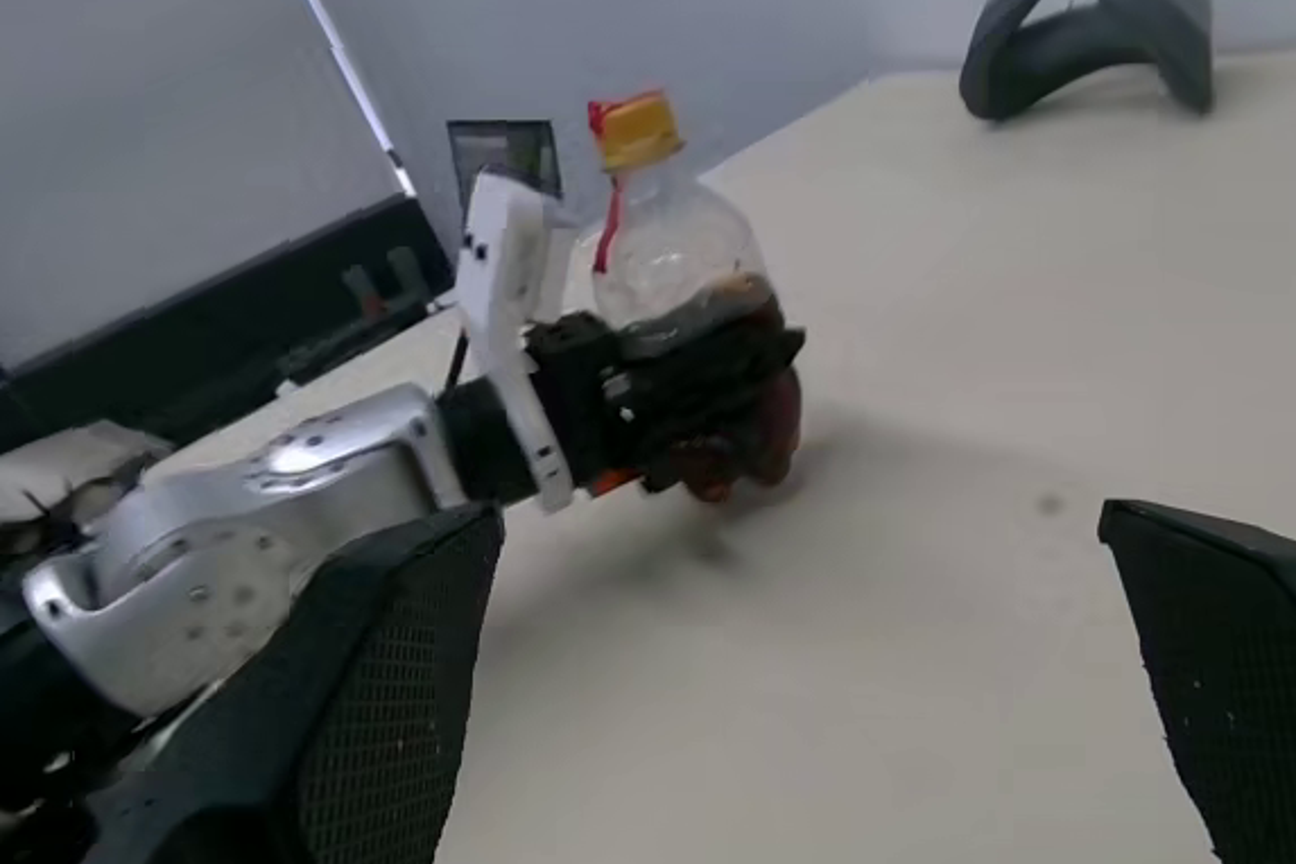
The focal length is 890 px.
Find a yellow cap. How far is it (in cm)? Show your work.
Pixel: (636, 130)
Edge pixels: (595, 138), (674, 122)
Apparent size = sqrt((674 - 595)**2 + (138 - 122)**2) = 81 px
True size ~ 3.0 cm
Distance = focal length * true size / apparent size = 890 * 3.0 / 81 = 33.0 cm
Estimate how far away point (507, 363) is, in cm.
31.0
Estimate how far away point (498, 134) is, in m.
0.907
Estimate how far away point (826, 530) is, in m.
0.348
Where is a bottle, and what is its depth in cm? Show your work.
Pixel: (675, 247)
Edge pixels: (619, 102), (695, 331)
Apparent size = sqrt((695 - 619)**2 + (331 - 102)**2) = 241 px
True size ~ 8.8 cm
Distance = focal length * true size / apparent size = 890 * 8.8 / 241 = 32.5 cm
